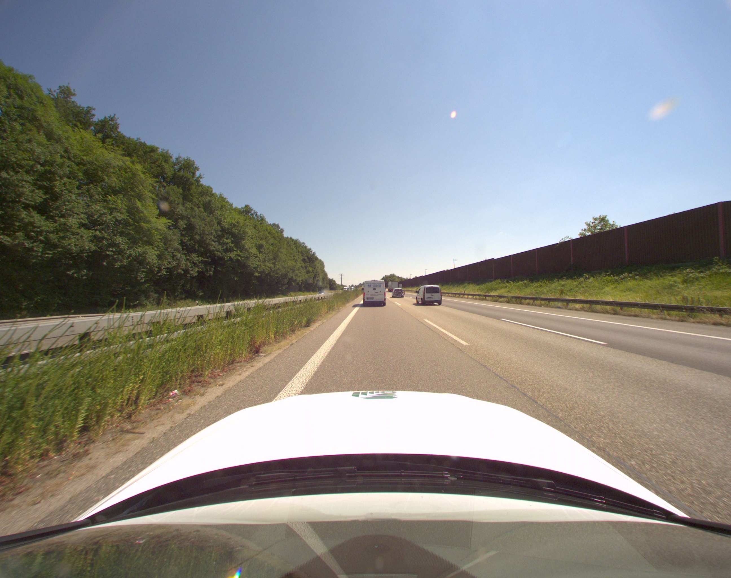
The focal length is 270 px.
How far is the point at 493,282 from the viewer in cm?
4062

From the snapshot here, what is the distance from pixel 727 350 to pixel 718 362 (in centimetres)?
173

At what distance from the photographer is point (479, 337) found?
842 cm

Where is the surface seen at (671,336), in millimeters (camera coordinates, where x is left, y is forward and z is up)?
(-8982, 8168, -1444)

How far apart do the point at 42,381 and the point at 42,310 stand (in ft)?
97.1

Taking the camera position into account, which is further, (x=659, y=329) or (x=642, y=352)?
(x=659, y=329)

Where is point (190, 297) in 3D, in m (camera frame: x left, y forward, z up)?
(26.25, 39.91, -1.38)

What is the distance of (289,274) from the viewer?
258 ft

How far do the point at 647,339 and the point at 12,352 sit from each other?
1249cm

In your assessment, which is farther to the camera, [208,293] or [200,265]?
[208,293]

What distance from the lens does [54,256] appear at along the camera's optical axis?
19.1 meters

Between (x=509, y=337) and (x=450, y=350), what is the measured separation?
289 centimetres

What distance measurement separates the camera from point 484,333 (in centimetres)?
917

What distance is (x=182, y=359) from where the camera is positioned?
14.7 ft

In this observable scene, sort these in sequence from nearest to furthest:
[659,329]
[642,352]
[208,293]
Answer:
[642,352] < [659,329] < [208,293]

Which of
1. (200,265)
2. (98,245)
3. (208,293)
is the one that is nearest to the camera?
(98,245)

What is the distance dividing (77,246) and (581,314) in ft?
111

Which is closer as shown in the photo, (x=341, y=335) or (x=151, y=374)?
(x=151, y=374)

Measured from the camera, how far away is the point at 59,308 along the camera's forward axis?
23.0m

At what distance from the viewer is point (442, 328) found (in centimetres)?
1028

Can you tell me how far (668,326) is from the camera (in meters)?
10.3

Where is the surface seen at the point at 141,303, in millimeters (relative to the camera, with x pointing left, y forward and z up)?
(25357, 30321, -1727)

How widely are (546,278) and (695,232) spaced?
12.5m
